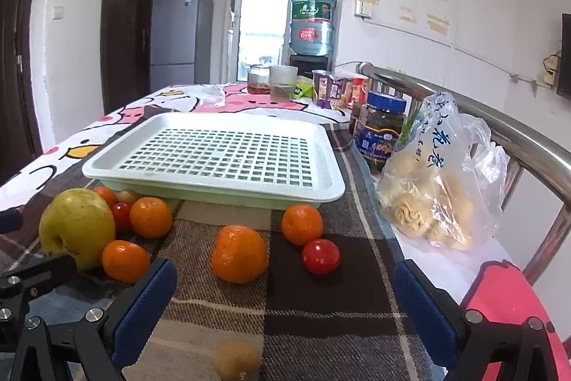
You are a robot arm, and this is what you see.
[request] If this scene were split into depth-ordered layers for compositing, would the layer for the small round brown kiwi-like fruit at (237, 357) sit below the layer for the blue-lidded jar at (381, 118)?
[reply] no
[request] Going straight to the small round brown kiwi-like fruit at (237, 357) from the blue-lidded jar at (381, 118), does the wrist move toward the image's left or right side?
[reply] left
[request] If the photo is trimmed a little at a time from the bottom, which of the red tomato at (321, 257) or the small round brown kiwi-like fruit at (237, 357) gets cut off first?
[reply] the small round brown kiwi-like fruit
[request] If y coordinates were measured upward from the bottom edge of the photo, which of the blue-lidded jar at (381, 118) or the red tomato at (321, 257) would have the larger y?
[reply] the blue-lidded jar
[request] In image pixel coordinates, with x growing rightward, does the small round brown kiwi-like fruit at (237, 357) have a smaller x value than the blue-lidded jar at (381, 118)?
[reply] yes
